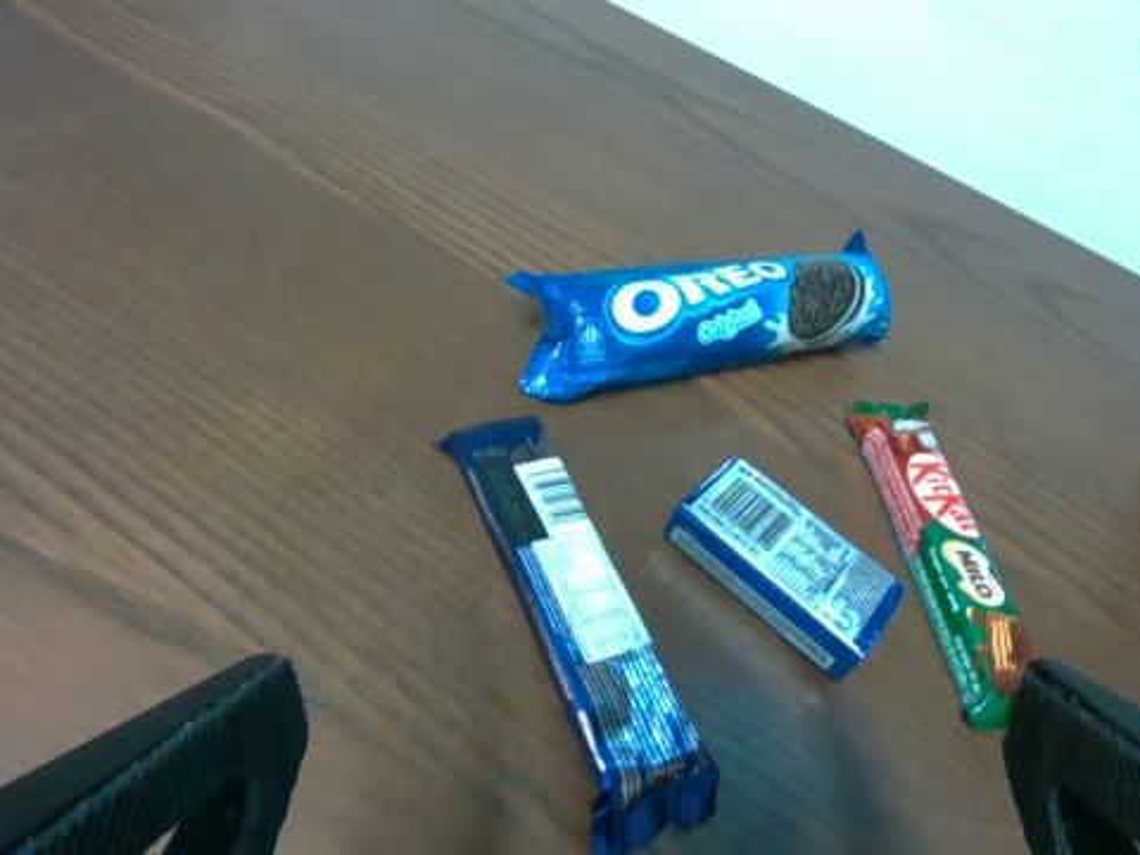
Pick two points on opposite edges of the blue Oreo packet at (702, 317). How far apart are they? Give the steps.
Actual size: about 4.4 cm
Edges: (697, 265), (709, 371)
Apparent size = sqrt((709 - 697)^2 + (371 - 265)^2) = 107 px
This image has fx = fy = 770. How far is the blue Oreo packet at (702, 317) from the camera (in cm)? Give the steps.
Depth = focal length * actual size / apparent size = 770 * 4.4 / 107 = 31.7 cm
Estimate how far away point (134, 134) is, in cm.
33.4
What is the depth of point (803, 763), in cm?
23.6
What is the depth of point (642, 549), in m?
0.27
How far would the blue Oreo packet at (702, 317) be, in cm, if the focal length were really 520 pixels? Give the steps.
Depth = focal length * actual size / apparent size = 520 * 4.4 / 107 = 21.4 cm
